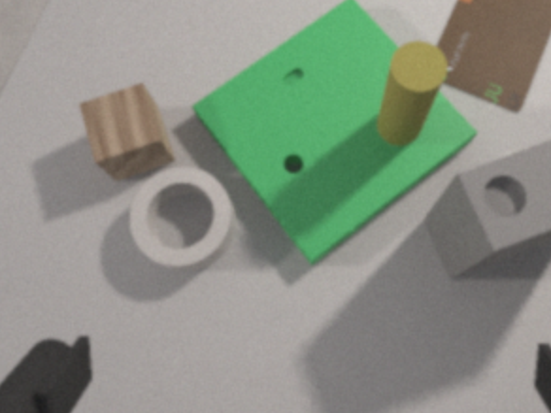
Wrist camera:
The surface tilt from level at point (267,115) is 0°.
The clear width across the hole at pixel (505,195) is 1.6 cm.
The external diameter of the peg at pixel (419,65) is 2.2 cm.
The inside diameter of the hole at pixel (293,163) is 1.0 cm.
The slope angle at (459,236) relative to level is 90°.
